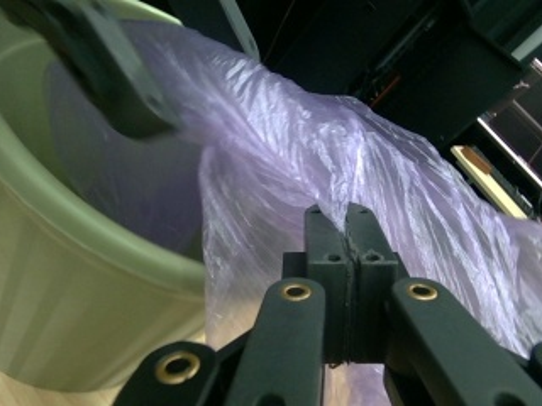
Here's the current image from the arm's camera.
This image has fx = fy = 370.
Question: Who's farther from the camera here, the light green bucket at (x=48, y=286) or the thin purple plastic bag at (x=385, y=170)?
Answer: The light green bucket.

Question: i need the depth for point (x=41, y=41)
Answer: 21.0 centimetres.

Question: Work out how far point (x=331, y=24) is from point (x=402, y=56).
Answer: roughly 60.9 centimetres

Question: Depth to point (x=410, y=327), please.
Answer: It's roughly 5.9 centimetres from the lens.

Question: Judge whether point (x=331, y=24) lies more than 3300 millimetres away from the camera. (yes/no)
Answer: No.

